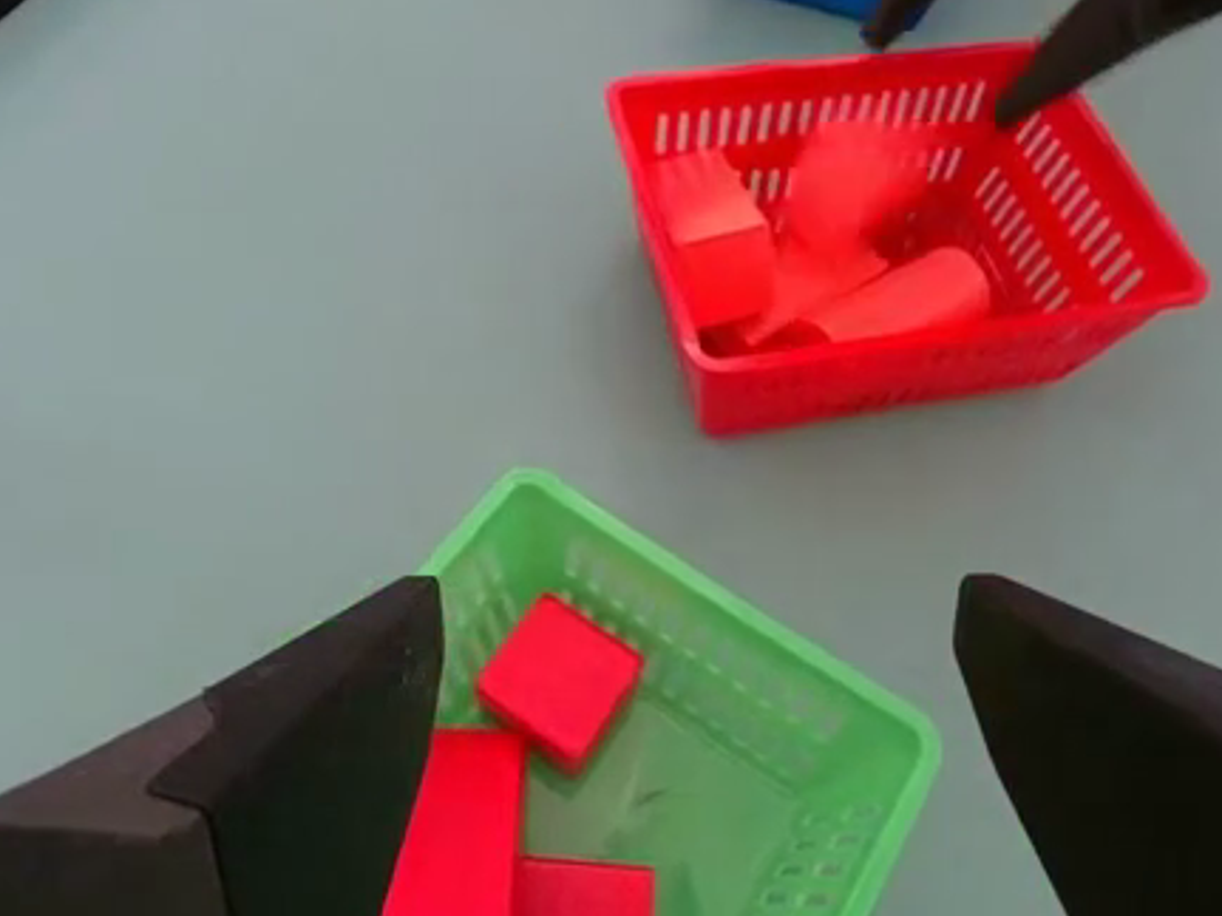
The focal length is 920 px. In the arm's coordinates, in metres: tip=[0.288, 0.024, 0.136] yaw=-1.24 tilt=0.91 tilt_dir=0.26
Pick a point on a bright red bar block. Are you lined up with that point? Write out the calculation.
Bright red bar block: pixel (562, 673)
Where the gripper would land, going straight down: (611, 835)
Offset right in the picture ≈ -0.014 m
Offset up in the picture ≈ 0.030 m
Picture right, in the arm's axes = (cos(yaw), sin(yaw)) = (cos(-1.24), sin(-1.24)) = (0.325, -0.946)
Picture up, in the arm's axes = (-sin(yaw), cos(yaw)) = (0.946, 0.325)
Move = offset right × picture right + offset up × picture up = -0.014 × (0.325, -0.946) + 0.030 × (0.946, 0.325) = (0.024, 0.023) m
New position = tip + move = (0.288, 0.024) + (0.024, 0.023) = (0.312, 0.047) m
Distance to move = √(0.024² + 0.023²) = 0.033 m
Lined up (within 0.02 m)? 0.033 ≥ 0.02, so no
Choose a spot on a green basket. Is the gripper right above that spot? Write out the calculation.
Green basket: pixel (752, 789)
Where the gripper would land, going straight down: (611, 835)
Offset right in the picture ≈ 0.036 m
Offset up in the picture ≈ 0.011 m
Picture right, in the arm's axes = (cos(yaw), sin(yaw)) = (cos(-1.24), sin(-1.24)) = (0.325, -0.946)
Picture up, in the arm's axes = (-sin(yaw), cos(yaw)) = (0.946, 0.325)
Move = offset right × picture right + offset up × picture up = 0.036 × (0.325, -0.946) + 0.011 × (0.946, 0.325) = (0.022, -0.030) m
New position = tip + move = (0.288, 0.024) + (0.022, -0.030) = (0.310, -0.006) m
Distance to move = √(0.022² + (-0.030)²) = 0.037 m
Lined up (within 0.02 m)? 0.037 ≥ 0.02, so no
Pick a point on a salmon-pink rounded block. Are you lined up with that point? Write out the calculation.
Salmon-pink rounded block: pixel (934, 293)
Where the gripper would land, going straight down: (611, 835)
Offset right in the picture ≈ 0.097 m
Offset up in the picture ≈ 0.152 m
Picture right, in the arm's axes = (cos(yaw), sin(yaw)) = (cos(-1.24), sin(-1.24)) = (0.325, -0.946)
Picture up, in the arm's axes = (-sin(yaw), cos(yaw)) = (0.946, 0.325)
Move = offset right × picture right + offset up × picture up = 0.097 × (0.325, -0.946) + 0.152 × (0.946, 0.325) = (0.175, -0.042) m
New position = tip + move = (0.288, 0.024) + (0.175, -0.042) = (0.463, -0.018) m
Distance to move = √(0.175² + (-0.042)²) = 0.180 m
Lined up (within 0.02 m)? 0.180 ≥ 0.02, so no
